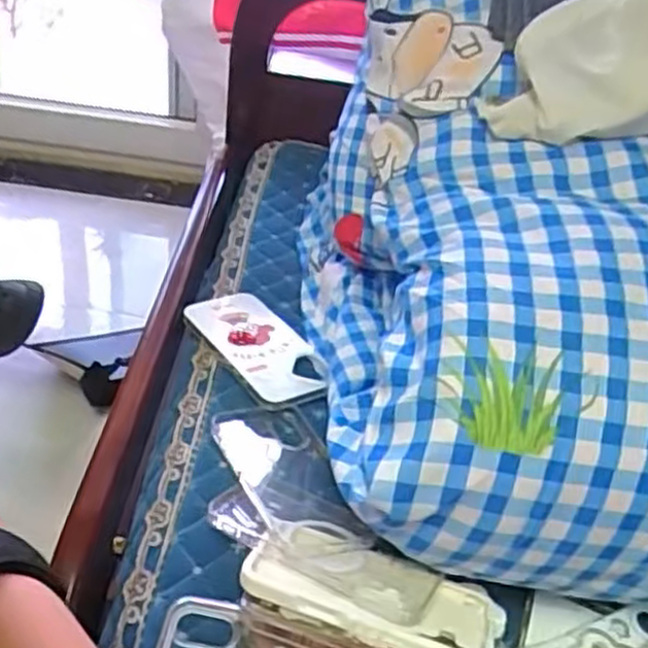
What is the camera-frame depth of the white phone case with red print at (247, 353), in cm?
64.3
